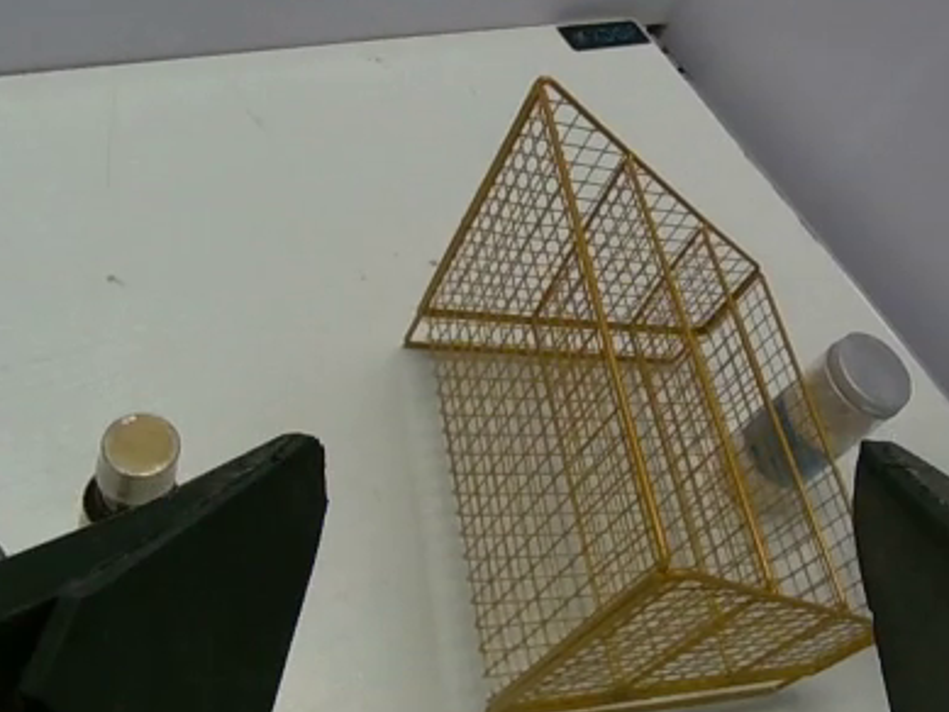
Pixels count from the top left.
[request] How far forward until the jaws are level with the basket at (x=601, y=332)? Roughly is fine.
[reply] 19cm.
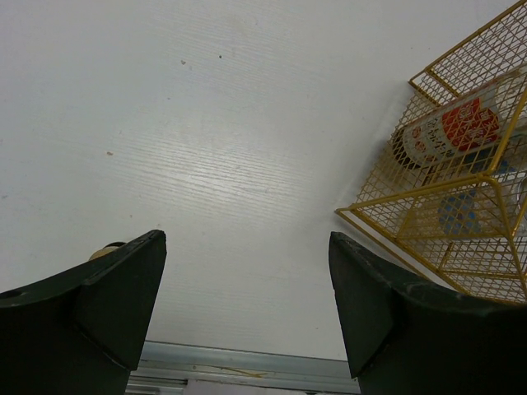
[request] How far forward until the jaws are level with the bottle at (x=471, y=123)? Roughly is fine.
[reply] 18cm.
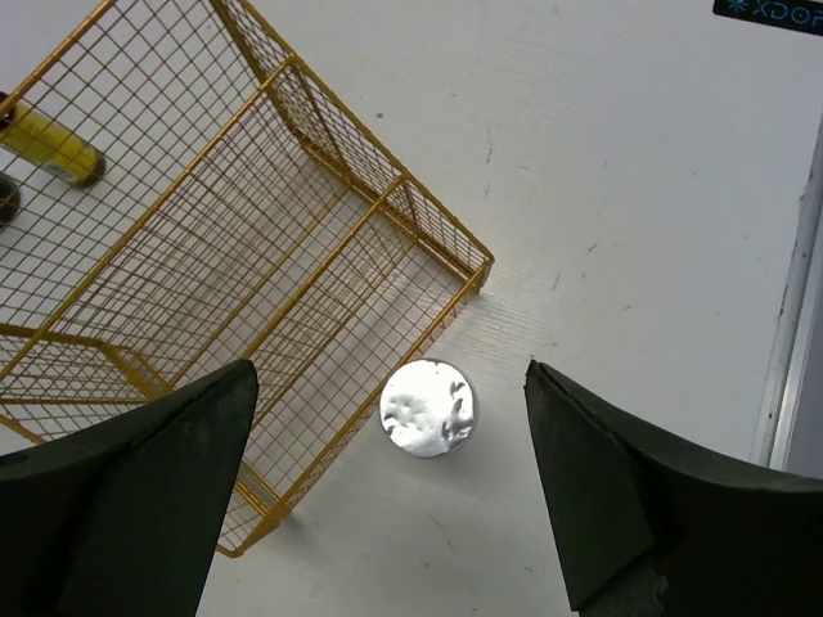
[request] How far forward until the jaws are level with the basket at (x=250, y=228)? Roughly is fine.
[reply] 28cm.
